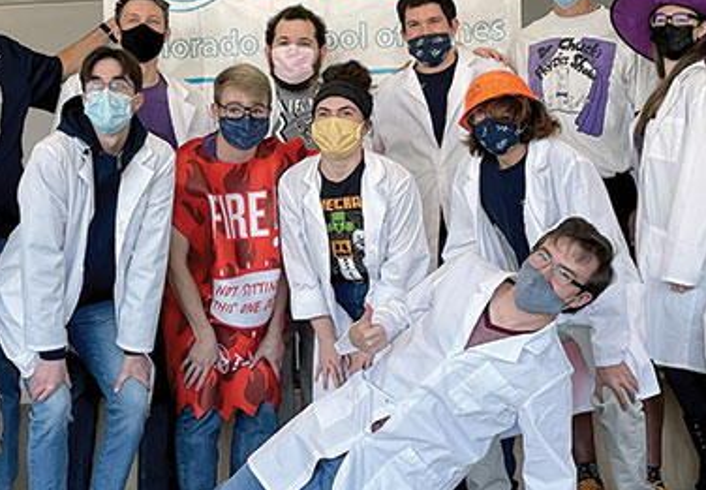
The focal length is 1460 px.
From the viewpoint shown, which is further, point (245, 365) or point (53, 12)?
point (53, 12)

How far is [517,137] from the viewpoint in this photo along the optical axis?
13.4ft

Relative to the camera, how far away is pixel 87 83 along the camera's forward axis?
13.5 feet

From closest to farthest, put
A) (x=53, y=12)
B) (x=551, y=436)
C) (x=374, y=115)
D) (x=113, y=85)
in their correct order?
(x=551, y=436) → (x=113, y=85) → (x=374, y=115) → (x=53, y=12)

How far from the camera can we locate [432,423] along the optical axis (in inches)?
135

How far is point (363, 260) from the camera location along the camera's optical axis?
4.25 meters

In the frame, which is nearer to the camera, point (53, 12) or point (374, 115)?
point (374, 115)

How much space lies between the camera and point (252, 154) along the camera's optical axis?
4.45 meters

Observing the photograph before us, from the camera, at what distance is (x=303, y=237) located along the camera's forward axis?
426cm

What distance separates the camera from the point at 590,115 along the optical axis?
4813 millimetres

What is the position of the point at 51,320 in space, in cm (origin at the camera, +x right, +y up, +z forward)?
(-84, -21, 404)

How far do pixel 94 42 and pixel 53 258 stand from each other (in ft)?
4.00

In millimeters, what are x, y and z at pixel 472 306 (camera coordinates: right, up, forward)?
(279, -145, 3430)

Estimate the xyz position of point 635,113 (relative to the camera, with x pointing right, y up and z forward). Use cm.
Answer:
(93, 43, 484)

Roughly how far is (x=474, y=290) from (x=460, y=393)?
25 centimetres

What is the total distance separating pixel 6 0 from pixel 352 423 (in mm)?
6360

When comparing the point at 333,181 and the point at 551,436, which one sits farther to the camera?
the point at 333,181

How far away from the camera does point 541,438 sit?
3417 millimetres

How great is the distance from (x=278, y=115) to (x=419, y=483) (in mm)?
1808

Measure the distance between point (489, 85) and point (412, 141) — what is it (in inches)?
31.4

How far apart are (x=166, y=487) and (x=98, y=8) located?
5.17 meters

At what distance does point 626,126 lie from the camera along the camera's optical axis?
15.9 ft

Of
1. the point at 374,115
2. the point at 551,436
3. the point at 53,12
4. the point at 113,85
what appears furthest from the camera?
the point at 53,12
